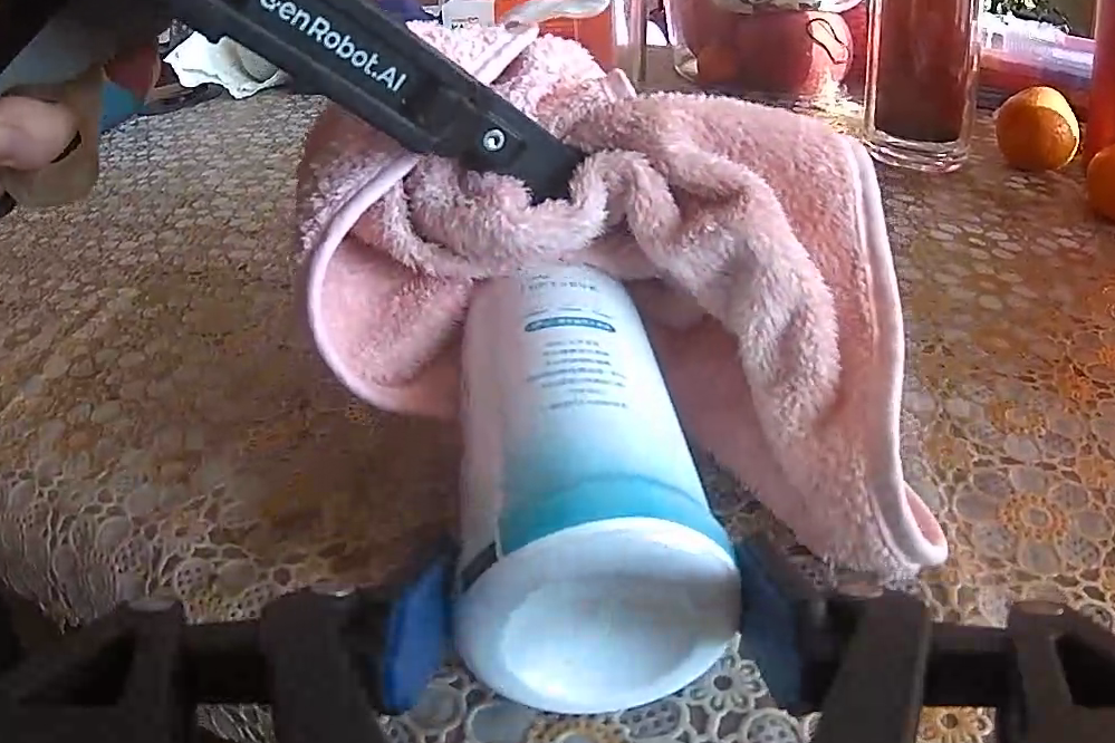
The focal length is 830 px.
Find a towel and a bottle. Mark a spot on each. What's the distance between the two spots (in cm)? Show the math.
Towel: pixel (738, 221), depth ≈ 18.4 cm
Bottle: pixel (595, 573), depth ≈ 12.3 cm
Offset across the image ≈ 7.1 cm
Depth offset = 18.4 − 12.3 = 6.1 cm
Straight-line distance = √(offset across the image² + depth offset²) = √(7.1² + 6.1²) = 9.4 cm
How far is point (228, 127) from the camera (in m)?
0.570
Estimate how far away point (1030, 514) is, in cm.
20.0
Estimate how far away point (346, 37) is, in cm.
14.2
